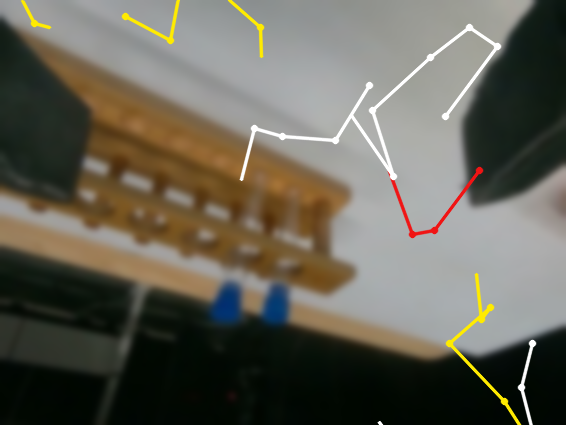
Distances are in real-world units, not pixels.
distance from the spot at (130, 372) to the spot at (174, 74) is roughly 2.023 m
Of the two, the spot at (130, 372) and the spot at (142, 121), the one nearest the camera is the spot at (142, 121).
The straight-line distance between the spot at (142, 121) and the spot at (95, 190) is 0.070 m.
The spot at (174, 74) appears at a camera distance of 0.247 m.
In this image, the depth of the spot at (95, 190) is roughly 0.207 m.
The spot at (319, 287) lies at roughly 0.274 m from the camera.
